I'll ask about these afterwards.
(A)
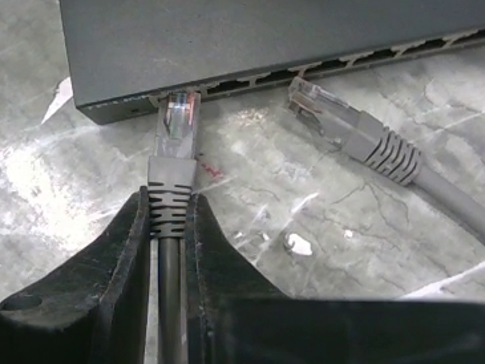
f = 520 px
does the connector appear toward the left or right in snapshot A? right
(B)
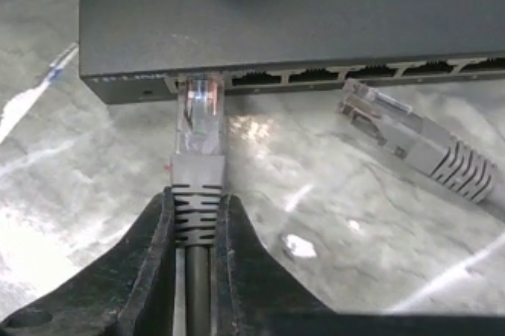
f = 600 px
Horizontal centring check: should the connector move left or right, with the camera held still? left
